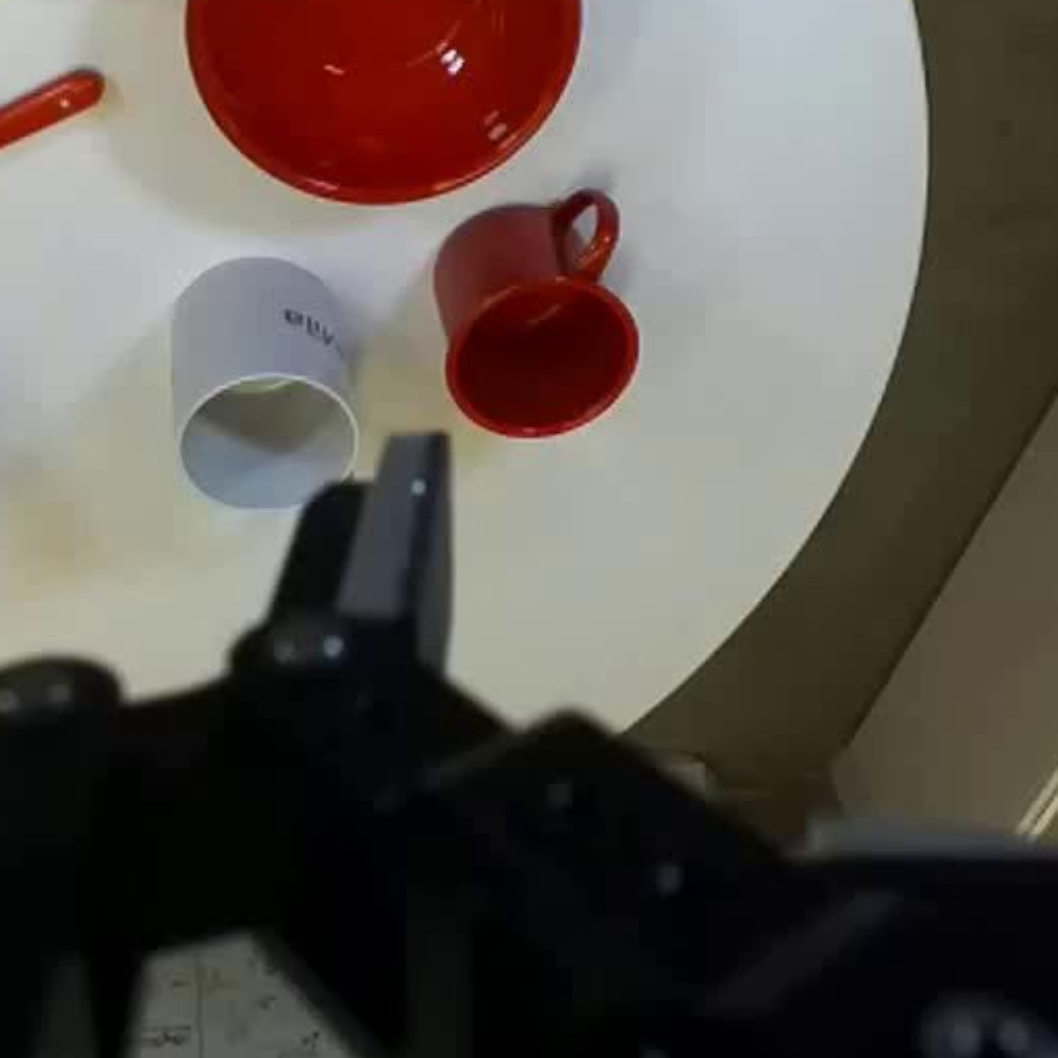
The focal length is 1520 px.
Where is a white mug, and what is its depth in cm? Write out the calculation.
Pixel: (254, 337)
Edges: (254, 257), (270, 508)
Size in the image = √((270 - 254)² + (508 - 257)²) = 252 px
True size ≈ 11.9 cm
Depth = focal length · true size / size in the image = 1520 · 11.9 / 252 = 71.8 cm
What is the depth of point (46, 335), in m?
0.724
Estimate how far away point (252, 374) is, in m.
0.666
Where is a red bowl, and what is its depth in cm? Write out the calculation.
Pixel: (382, 5)
Edges: (187, 18), (579, 18)
Size in the image = 579 - 187 = 392 px
True size ≈ 16.0 cm
Depth = focal length · true size / size in the image = 1520 · 16.0 / 392 = 62.0 cm
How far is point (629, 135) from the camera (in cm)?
73.2
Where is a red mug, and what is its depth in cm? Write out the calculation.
Pixel: (540, 326)
Edges: (517, 206), (555, 433)
Size in the image = √((555 - 517)² + (433 - 206)²) = 230 px
True size ≈ 11.2 cm
Depth = focal length · true size / size in the image = 1520 · 11.2 / 230 = 74.0 cm
